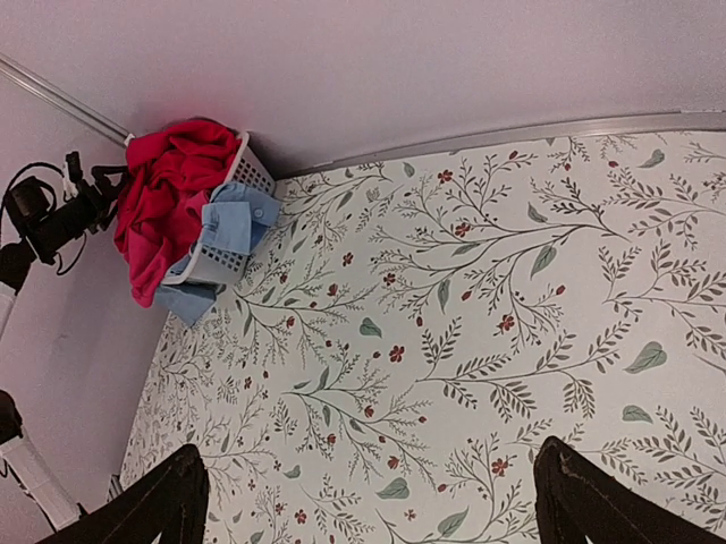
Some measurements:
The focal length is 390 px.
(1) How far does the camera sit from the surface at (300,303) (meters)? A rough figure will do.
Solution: 0.48 m
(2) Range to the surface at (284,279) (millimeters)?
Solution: 520 mm
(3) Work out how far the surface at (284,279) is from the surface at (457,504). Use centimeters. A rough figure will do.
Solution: 36 cm
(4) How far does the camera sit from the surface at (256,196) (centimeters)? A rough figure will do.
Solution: 52 cm
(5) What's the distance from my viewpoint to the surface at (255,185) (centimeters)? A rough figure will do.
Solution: 59 cm
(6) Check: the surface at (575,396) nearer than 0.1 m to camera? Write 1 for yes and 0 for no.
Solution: 0
